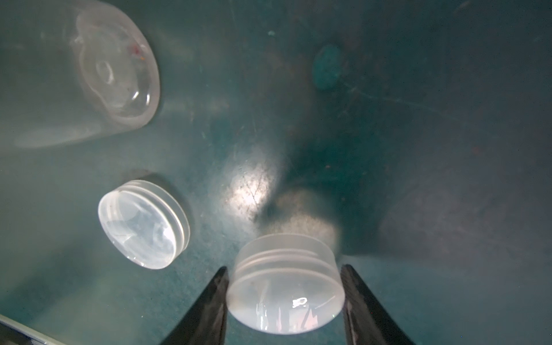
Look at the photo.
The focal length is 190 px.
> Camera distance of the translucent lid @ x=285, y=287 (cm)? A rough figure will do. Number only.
8
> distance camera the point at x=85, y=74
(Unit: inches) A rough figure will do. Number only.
4
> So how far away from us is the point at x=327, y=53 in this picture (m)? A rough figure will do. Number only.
0.08
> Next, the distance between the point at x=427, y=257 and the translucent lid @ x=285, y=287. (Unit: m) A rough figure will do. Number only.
0.07
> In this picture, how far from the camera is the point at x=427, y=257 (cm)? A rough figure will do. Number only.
9
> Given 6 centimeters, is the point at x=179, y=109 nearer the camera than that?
No
